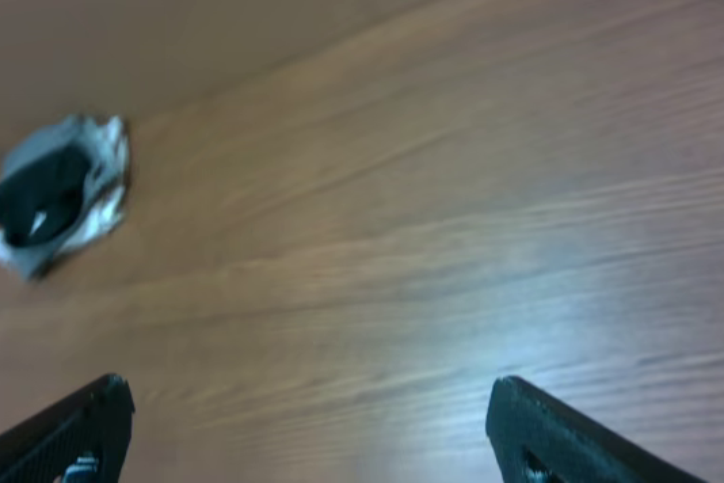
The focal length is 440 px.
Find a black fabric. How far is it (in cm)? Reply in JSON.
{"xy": [44, 189], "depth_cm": 76.2}
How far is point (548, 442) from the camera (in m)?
0.073
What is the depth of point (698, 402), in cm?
33.3
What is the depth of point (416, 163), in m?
0.543
